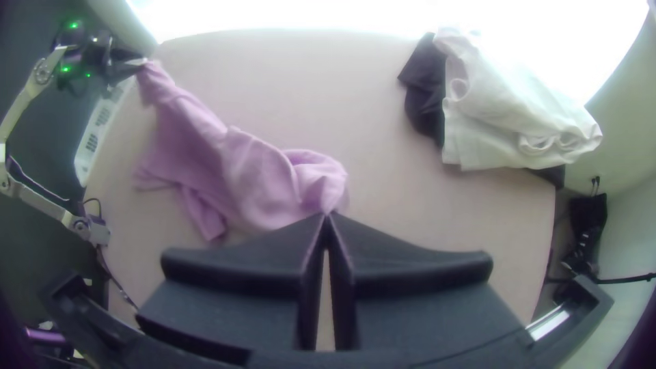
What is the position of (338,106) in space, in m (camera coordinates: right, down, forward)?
(0.016, -0.083, 0.386)

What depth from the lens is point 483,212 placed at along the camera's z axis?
27.8 centimetres

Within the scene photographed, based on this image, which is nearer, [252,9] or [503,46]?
[503,46]

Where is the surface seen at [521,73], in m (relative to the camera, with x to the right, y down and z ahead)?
(0.296, -0.128, 0.252)

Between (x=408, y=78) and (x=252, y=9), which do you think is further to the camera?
(x=252, y=9)

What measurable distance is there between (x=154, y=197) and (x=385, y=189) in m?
0.456

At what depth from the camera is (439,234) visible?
11.12 inches

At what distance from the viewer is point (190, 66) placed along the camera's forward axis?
20.98 inches

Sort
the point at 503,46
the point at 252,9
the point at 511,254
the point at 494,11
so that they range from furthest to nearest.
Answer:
the point at 252,9
the point at 494,11
the point at 503,46
the point at 511,254

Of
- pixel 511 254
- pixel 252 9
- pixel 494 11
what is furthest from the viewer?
pixel 252 9

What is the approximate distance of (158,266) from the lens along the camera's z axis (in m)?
0.335

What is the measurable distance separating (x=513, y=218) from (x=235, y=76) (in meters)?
0.590

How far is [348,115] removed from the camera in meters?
0.377

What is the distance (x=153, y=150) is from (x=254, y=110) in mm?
272

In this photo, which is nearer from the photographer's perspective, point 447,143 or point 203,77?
point 447,143

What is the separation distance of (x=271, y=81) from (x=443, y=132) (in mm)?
326

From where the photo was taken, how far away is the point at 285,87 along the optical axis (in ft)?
1.395

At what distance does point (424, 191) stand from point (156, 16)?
1241mm

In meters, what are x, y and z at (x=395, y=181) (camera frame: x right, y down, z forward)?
(0.094, 0.035, 0.323)

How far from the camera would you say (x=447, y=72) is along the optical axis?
1.024 ft

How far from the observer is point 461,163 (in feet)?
0.953

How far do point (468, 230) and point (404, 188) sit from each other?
114mm

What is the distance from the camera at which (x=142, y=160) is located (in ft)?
1.438
